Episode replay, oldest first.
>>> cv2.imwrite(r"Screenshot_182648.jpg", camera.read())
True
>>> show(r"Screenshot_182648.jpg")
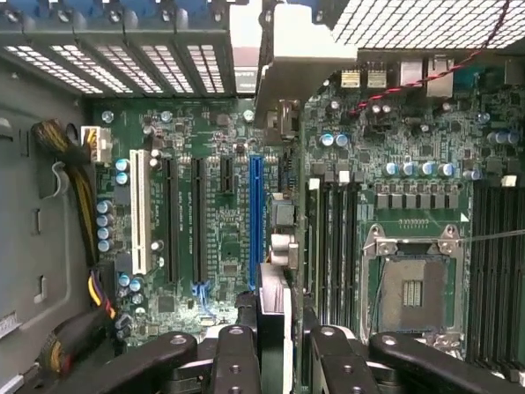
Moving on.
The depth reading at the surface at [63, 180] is 20 cm.
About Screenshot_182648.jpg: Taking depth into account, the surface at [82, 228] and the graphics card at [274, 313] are 17 cm apart.
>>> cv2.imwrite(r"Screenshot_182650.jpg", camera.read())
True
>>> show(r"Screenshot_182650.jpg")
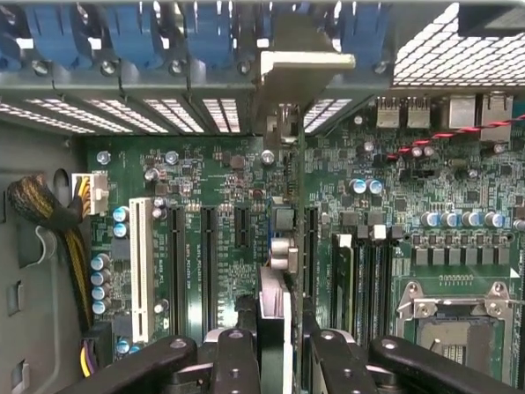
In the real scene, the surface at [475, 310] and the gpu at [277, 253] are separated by 16 cm, point to point.
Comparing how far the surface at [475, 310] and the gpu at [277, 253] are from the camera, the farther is the surface at [475, 310].
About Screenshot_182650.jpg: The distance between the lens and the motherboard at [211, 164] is 21 cm.
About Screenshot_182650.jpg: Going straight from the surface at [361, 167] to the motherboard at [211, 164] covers 9 cm.
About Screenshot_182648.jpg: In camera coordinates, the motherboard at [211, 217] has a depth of 25 cm.
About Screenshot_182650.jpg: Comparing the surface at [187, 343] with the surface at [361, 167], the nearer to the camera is the surface at [187, 343].
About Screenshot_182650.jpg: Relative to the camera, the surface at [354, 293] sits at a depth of 22 cm.
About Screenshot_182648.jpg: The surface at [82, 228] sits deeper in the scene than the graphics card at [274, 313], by 11 cm.
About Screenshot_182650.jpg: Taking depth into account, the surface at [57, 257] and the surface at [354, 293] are 17 cm apart.
